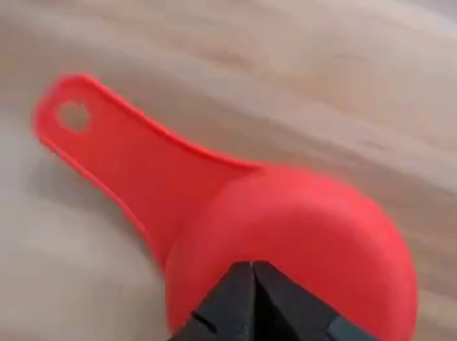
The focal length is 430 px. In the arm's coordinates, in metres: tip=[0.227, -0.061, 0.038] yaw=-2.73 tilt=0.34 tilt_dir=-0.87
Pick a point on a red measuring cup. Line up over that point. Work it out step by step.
Red measuring cup: at (313, 252)
Going straight down, the gripper lands at: (256, 252)
Offset right in the picture ≈ 0.017 m
Offset up in the picture ≈ 0.004 m
Picture right, in the arm's axes = (cos(yaw), sin(yaw)) = (cos(-2.73), sin(-2.73)) = (-0.916, -0.400)
Picture up, in the arm's axes = (-sin(yaw), cos(yaw)) = (0.400, -0.916)
Move = offset right × picture right + offset up × picture up = 0.017 × (-0.916, -0.400) + 0.004 × (0.400, -0.916) = (-0.014, -0.010) m
Target = tip + move = (0.227, -0.061) + (-0.014, -0.010) = (0.213, -0.071) m
Distance to move = √((-0.014)² + (-0.010)²) = 0.017 m
Lined up before the move (within 0.02 m)? 0.017 < 0.02, so yes
